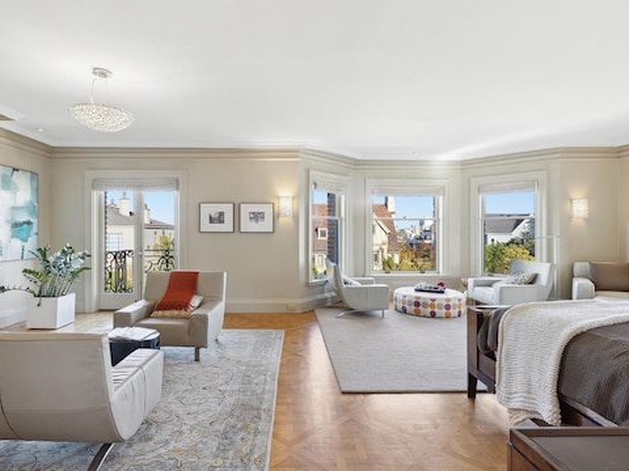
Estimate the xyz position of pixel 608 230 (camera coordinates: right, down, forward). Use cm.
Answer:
(463, -7, 653)

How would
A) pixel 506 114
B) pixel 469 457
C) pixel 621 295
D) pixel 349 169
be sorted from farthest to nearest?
pixel 349 169 → pixel 621 295 → pixel 506 114 → pixel 469 457

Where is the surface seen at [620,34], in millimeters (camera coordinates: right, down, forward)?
(2148, -1419, 2908)

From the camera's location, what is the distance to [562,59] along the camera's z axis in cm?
330

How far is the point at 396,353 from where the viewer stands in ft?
13.9

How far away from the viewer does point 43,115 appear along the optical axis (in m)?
4.67

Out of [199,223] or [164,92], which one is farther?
[199,223]

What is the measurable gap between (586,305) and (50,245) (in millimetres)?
6816

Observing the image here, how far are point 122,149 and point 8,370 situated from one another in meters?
5.10

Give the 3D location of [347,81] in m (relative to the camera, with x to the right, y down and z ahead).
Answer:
(0.30, -1.44, 3.72)

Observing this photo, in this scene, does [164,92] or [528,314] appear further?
[164,92]

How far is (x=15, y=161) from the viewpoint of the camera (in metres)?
5.35

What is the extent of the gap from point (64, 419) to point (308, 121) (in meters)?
4.05

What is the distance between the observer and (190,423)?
2.66 m

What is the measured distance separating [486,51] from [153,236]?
17.3 ft

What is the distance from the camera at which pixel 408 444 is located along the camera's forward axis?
2483mm

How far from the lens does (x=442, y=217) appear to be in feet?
25.0

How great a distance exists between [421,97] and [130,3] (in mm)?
2870

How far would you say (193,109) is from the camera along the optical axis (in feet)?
14.7

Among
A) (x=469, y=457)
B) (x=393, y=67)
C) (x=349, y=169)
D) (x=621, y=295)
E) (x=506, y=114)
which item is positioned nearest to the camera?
(x=469, y=457)

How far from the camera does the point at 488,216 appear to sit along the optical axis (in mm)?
7384

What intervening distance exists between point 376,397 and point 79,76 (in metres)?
3.79

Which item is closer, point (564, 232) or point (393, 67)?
point (393, 67)
